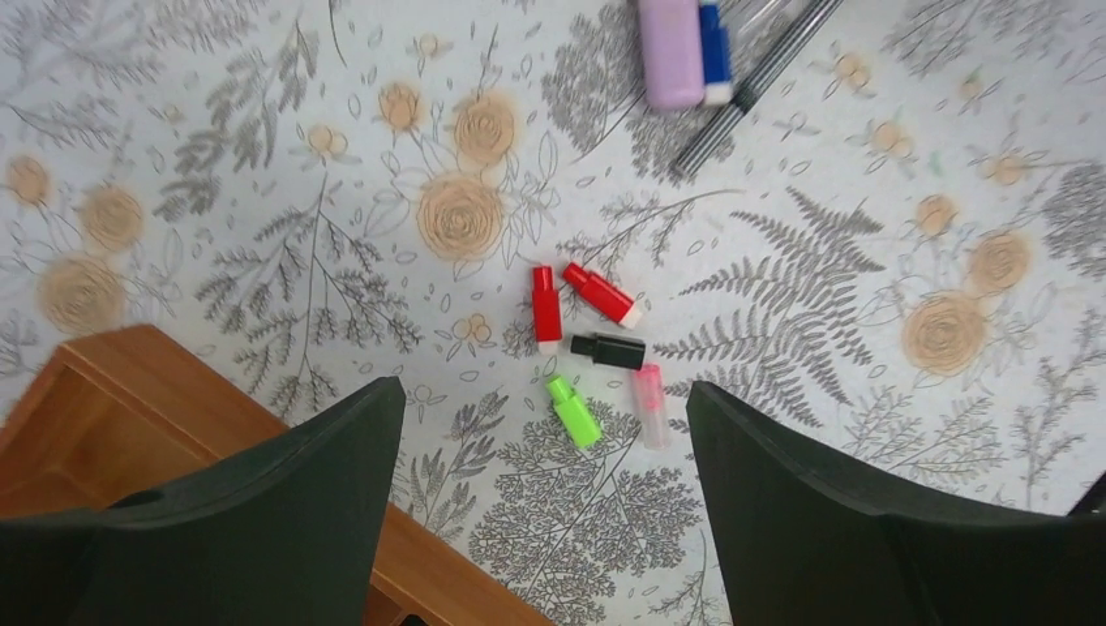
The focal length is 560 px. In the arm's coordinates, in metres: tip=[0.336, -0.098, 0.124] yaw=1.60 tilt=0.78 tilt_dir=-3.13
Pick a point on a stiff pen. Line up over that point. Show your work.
Stiff pen: at (681, 168)
Spot straight below the gripper: (546, 338)
Gap right in the image ≈ 0.062 m
Gap up in the image ≈ 0.077 m
Image right, in the arm's axes = (cos(yaw), sin(yaw)) = (cos(1.60), sin(1.60)) = (-0.029, 1.000)
Image up, in the arm's axes = (-sin(yaw), cos(yaw)) = (-1.000, -0.029)
Move = gap right × image right + gap up × image up = 0.062 × (-0.029, 1.000) + 0.077 × (-1.000, -0.029) = (-0.079, 0.060) m
Target = tip + move = (0.336, -0.098) + (-0.079, 0.060) = (0.257, -0.038) m
Distance to move = √((-0.079)² + 0.060²) = 0.099 m
Lined up to begin with (within 0.02 m)? 0.099 ≥ 0.02, so no
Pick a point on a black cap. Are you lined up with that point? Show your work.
Black cap: at (612, 351)
Spot straight below the gripper: (546, 338)
Gap right in the image ≈ 0.030 m
Gap up in the image ≈ -0.006 m
Image right, in the arm's axes = (cos(yaw), sin(yaw)) = (cos(1.60), sin(1.60)) = (-0.029, 1.000)
Image up, in the arm's axes = (-sin(yaw), cos(yaw)) = (-1.000, -0.029)
Move = gap right × image right + gap up × image up = 0.030 × (-0.029, 1.000) + (-0.006) × (-1.000, -0.029) = (0.005, 0.030) m
Target = tip + move = (0.336, -0.098) + (0.005, 0.030) = (0.341, -0.068) m
Distance to move = √(0.005² + 0.030²) = 0.030 m
Lined up (within 0.02 m)? 0.030 ≥ 0.02, so no
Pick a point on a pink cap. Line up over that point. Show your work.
Pink cap: at (647, 377)
Spot straight below the gripper: (546, 338)
Gap right in the image ≈ 0.046 m
Gap up in the image ≈ -0.018 m
Image right, in the arm's axes = (cos(yaw), sin(yaw)) = (cos(1.60), sin(1.60)) = (-0.029, 1.000)
Image up, in the arm's axes = (-sin(yaw), cos(yaw)) = (-1.000, -0.029)
Move = gap right × image right + gap up × image up = 0.046 × (-0.029, 1.000) + (-0.018) × (-1.000, -0.029) = (0.017, 0.047) m
Target = tip + move = (0.336, -0.098) + (0.017, 0.047) = (0.353, -0.051) m
Distance to move = √(0.017² + 0.047²) = 0.050 m
Lined up to begin with (within 0.02 m)? 0.050 ≥ 0.02, so no
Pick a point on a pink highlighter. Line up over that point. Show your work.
Pink highlighter: at (689, 91)
Spot straight below the gripper: (546, 338)
Gap right in the image ≈ 0.061 m
Gap up in the image ≈ 0.106 m
Image right, in the arm's axes = (cos(yaw), sin(yaw)) = (cos(1.60), sin(1.60)) = (-0.029, 1.000)
Image up, in the arm's axes = (-sin(yaw), cos(yaw)) = (-1.000, -0.029)
Move = gap right × image right + gap up × image up = 0.061 × (-0.029, 1.000) + 0.106 × (-1.000, -0.029) = (-0.108, 0.058) m
Target = tip + move = (0.336, -0.098) + (-0.108, 0.058) = (0.228, -0.040) m
Distance to move = √((-0.108)² + 0.058²) = 0.123 m
Lined up to begin with (within 0.02 m)? 0.123 ≥ 0.02, so no
